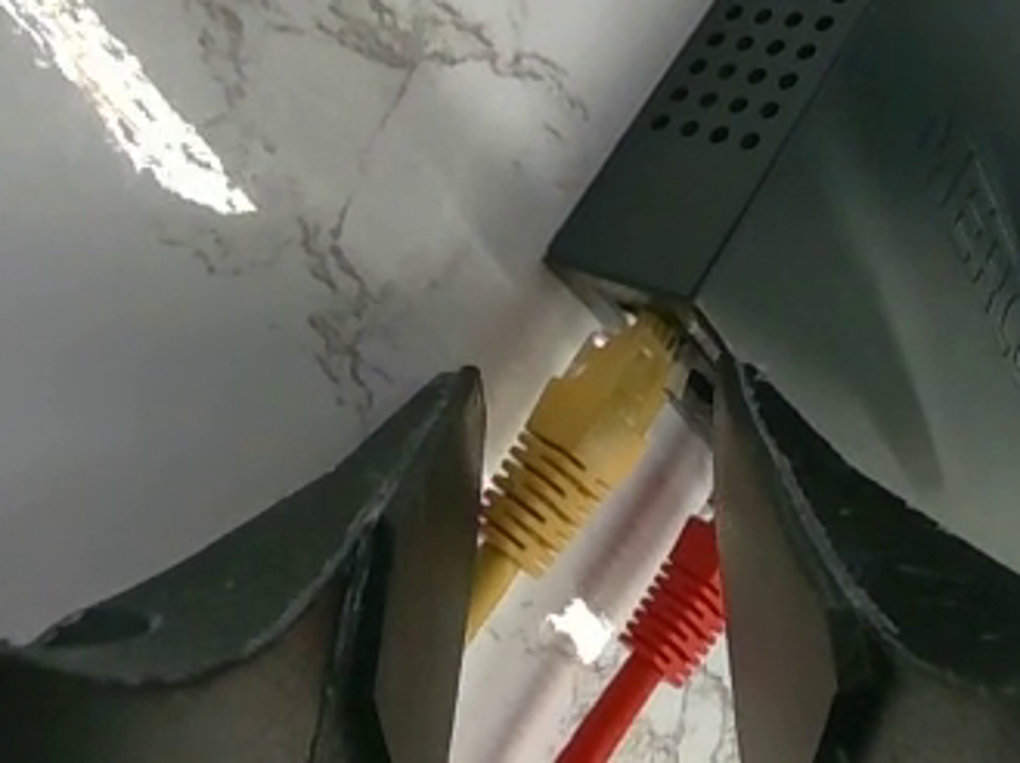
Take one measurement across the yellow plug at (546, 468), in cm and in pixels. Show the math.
Real size ≈ 1.2 cm
Opposite edges: (514, 450), (600, 498)
Size in the image = sqrt((600 - 514)^2 + (498 - 450)^2) = 98 px
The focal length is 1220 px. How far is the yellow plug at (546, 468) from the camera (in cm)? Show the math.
Depth = focal length * real size / size in the image = 1220 * 1.2 / 98 = 14.9 cm
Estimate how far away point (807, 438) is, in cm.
11.5
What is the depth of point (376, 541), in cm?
9.0
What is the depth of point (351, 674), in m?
0.076
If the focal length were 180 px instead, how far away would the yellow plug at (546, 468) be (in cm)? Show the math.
Depth = focal length * real size / size in the image = 180 * 1.2 / 98 = 2.2 cm
